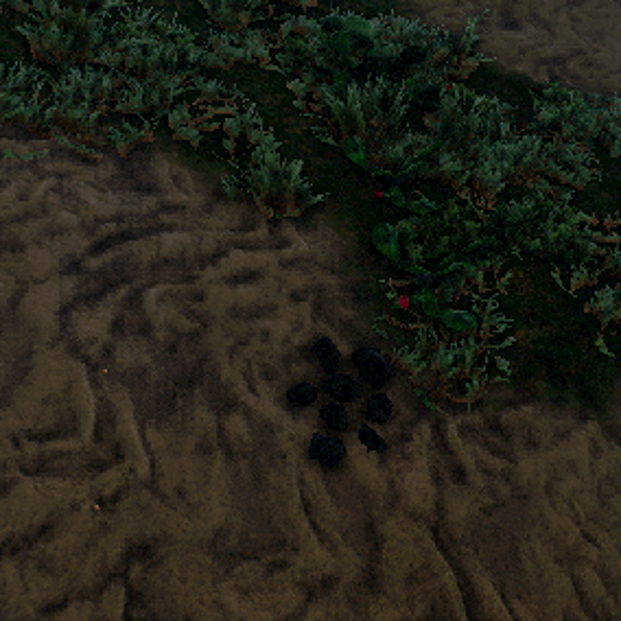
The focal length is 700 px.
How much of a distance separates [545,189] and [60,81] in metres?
2.97

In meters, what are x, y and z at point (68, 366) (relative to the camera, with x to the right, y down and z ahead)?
(-0.87, 0.17, 2.81)

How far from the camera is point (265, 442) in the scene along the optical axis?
9.19 ft

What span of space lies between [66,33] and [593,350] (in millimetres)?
3762

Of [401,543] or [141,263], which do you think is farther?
[141,263]

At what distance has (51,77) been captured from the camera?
4.16m

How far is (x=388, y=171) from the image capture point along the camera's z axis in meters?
3.97

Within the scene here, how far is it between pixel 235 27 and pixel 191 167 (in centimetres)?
198

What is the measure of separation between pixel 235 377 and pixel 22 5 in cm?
354

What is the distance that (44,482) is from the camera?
98.6 inches

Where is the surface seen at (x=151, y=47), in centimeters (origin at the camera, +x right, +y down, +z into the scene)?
(-108, -182, 474)

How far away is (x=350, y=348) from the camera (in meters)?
3.20

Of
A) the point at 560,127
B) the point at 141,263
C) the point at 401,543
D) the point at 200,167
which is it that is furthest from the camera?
the point at 560,127

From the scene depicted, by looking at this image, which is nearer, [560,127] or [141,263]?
[141,263]

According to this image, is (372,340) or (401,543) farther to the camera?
(372,340)

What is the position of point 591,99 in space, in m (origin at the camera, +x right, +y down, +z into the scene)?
(2.38, -1.77, 5.44)

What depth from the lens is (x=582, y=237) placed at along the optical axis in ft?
13.2

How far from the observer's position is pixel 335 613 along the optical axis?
2445 millimetres

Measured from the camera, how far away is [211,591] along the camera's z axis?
7.88ft

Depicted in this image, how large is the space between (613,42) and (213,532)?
6079 mm

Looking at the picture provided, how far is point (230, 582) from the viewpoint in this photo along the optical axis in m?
2.43

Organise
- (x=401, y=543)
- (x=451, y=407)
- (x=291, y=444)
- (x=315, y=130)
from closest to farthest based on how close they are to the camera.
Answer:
(x=401, y=543) < (x=291, y=444) < (x=451, y=407) < (x=315, y=130)

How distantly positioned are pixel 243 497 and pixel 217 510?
11cm
